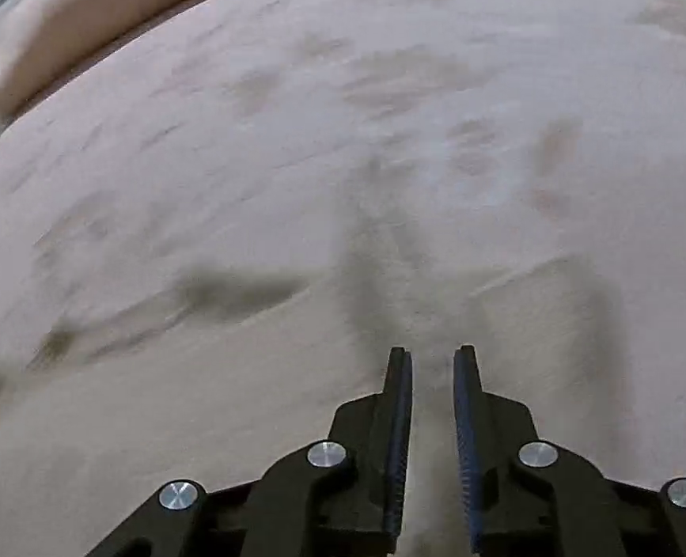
Q: What's the spatial distance between the spot at pixel (x=676, y=223) and the spot at pixel (x=657, y=342) (mm)?
A: 64
Q: how far between the spot at pixel (x=656, y=437) and the spot at pixel (x=308, y=384)
Use mm.
A: 159
Q: i need the depth for the spot at pixel (x=308, y=384)
Use mm.
A: 235
Q: Which has more distance from the camera: the spot at pixel (x=100, y=226) or the spot at pixel (x=656, y=437)?
A: spot at pixel (x=100, y=226)
Q: For my depth test, please say which of the spot at pixel (x=676, y=223) and the spot at pixel (x=176, y=315) is the farther object.
A: spot at pixel (x=176, y=315)
Q: i need the depth for the spot at pixel (x=657, y=342)
Use mm.
A: 169
Q: Find the distance between the spot at pixel (x=314, y=148) and the camera. Use mm.
A: 327
